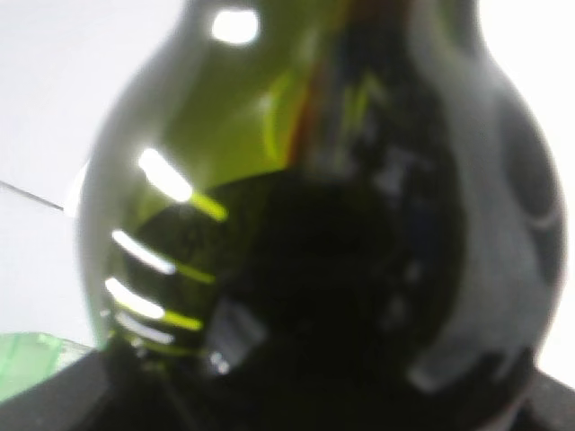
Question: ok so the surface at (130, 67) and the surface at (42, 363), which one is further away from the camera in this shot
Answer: the surface at (130, 67)

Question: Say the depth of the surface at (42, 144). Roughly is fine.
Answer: roughly 35 cm

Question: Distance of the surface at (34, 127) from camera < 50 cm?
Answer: yes

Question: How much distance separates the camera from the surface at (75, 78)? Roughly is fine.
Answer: roughly 34 cm

